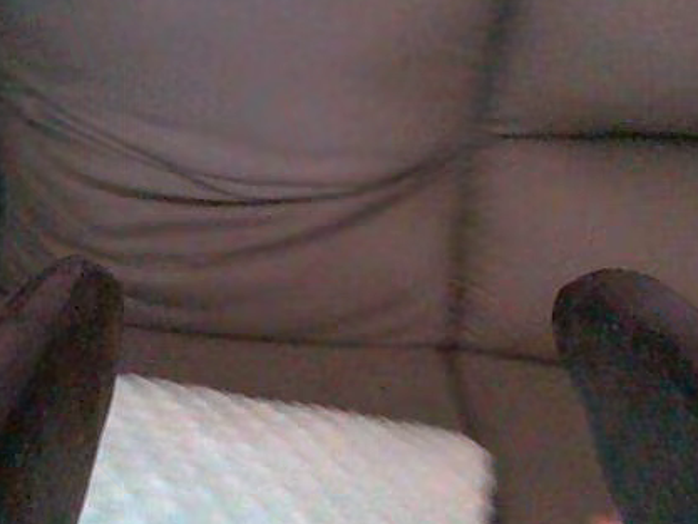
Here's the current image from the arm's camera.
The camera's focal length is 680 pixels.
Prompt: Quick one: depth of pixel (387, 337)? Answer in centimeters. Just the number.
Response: 68.9

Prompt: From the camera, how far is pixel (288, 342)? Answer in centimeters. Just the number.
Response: 66.6

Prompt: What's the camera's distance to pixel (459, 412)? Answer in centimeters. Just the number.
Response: 62.8

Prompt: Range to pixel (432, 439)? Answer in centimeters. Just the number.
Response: 47.9

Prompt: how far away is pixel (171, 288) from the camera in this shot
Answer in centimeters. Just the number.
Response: 64.0

